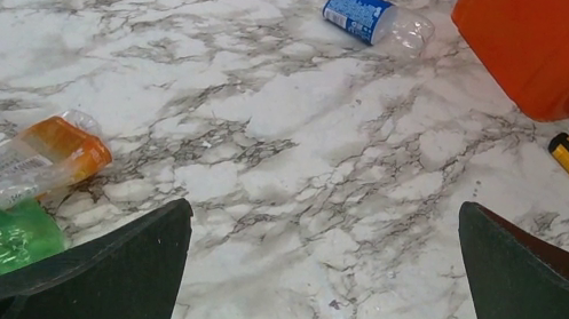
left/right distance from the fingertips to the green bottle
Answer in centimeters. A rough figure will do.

21 to the left

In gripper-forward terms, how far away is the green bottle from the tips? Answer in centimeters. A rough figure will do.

7

